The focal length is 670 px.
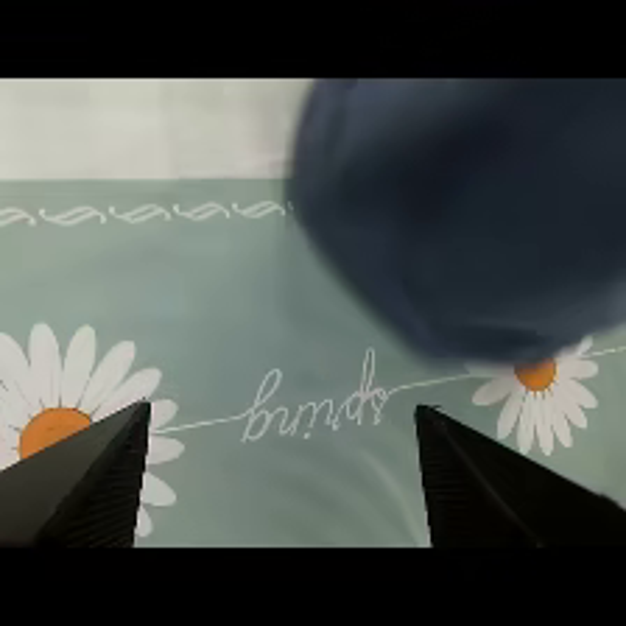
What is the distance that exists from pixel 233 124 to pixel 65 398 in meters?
0.182

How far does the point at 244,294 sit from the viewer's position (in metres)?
0.380

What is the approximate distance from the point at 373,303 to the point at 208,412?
0.126 m

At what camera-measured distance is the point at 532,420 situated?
1.512ft

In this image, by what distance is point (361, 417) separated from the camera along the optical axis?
40.1 centimetres

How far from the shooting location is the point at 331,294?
40.5 cm

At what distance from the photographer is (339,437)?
1.290 feet

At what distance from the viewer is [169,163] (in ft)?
1.216

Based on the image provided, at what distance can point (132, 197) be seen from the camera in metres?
0.359

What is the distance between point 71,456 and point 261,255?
29.9 centimetres

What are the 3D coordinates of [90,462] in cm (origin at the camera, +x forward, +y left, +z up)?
(9.4, 2.8, -1.9)

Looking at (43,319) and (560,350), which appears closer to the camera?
(43,319)

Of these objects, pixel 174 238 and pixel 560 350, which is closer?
pixel 174 238

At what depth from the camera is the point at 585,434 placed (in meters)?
0.481

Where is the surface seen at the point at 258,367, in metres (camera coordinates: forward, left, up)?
(0.377, 0.019, -0.024)

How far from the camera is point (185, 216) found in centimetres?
37.0

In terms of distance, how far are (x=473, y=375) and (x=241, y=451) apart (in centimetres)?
17.0

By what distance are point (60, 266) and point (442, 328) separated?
0.237 meters

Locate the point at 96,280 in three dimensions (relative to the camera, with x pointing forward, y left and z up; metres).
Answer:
(0.344, 0.100, 0.022)

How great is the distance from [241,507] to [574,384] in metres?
0.266
